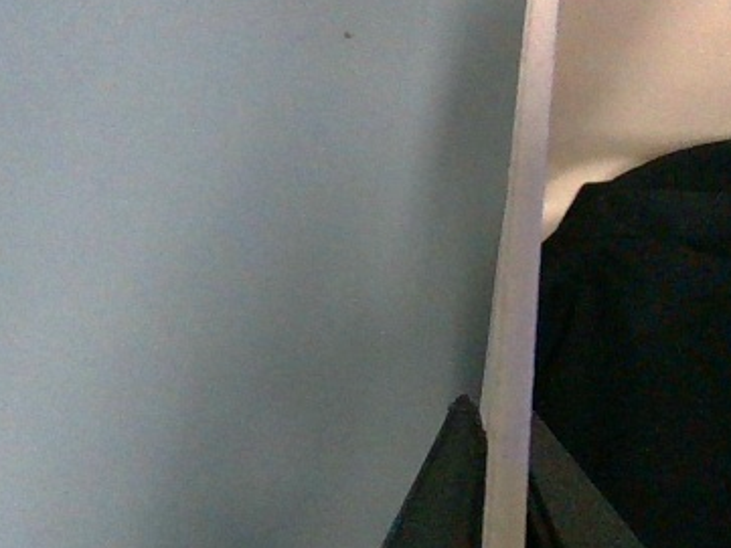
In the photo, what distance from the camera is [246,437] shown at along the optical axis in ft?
1.00

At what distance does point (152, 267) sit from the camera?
0.33 meters

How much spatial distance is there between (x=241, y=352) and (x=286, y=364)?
1.8 centimetres

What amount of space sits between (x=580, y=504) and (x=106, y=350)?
271 millimetres

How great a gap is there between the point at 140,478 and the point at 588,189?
19.5cm

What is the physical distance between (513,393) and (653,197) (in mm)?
214

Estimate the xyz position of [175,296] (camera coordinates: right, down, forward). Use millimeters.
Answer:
(-75, 9, 323)

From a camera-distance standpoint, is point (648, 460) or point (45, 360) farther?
point (45, 360)

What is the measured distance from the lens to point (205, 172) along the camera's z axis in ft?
1.11

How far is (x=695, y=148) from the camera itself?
0.28 metres

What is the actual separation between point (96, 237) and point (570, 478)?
11.23 inches

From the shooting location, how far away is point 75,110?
348 mm

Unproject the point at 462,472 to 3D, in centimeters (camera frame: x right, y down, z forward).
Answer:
(1.0, 2.0, 8.1)

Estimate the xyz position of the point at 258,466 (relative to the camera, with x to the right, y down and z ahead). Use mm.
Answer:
(-40, 72, 303)

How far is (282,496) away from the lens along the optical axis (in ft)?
0.98

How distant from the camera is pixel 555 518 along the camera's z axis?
75 millimetres

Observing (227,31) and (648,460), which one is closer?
(648,460)

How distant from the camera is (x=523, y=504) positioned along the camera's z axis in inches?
3.01

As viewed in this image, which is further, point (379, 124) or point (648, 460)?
point (379, 124)

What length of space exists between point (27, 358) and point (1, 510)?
0.06 metres

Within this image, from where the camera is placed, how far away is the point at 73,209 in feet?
1.10
